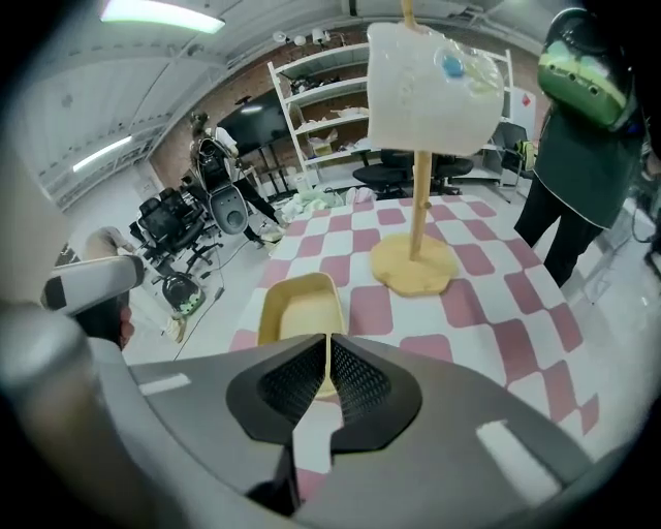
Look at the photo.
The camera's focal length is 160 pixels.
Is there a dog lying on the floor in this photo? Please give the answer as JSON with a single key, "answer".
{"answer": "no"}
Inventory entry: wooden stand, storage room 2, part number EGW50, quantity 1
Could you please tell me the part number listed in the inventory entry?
The part number listed is EGW50.
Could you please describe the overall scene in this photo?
The photo shows a wide-angle view of an indoor workspace, with a gripper in the foreground facing a table covered in a checked cloth. On the table are a shallow tray and a wooden stand with a whitish plastic-looking item hanging on it. Behind it are people, office chairs, white shelving and a brick wall.
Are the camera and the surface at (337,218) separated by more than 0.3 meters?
yes
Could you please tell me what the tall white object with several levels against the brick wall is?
It is a shelving unit.
